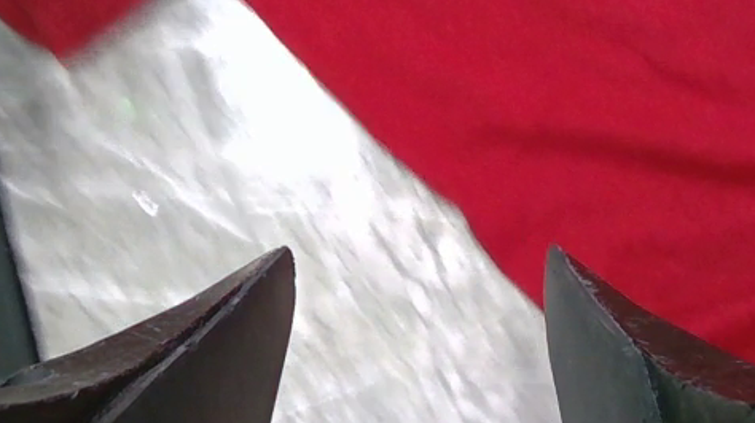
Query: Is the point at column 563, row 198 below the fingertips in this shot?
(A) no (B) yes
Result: (A)
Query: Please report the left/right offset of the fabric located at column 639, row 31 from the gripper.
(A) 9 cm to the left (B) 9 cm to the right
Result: (B)
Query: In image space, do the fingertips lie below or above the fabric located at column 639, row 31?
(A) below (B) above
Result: (A)
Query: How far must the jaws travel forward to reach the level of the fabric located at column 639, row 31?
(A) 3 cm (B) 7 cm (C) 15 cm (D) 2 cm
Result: (C)
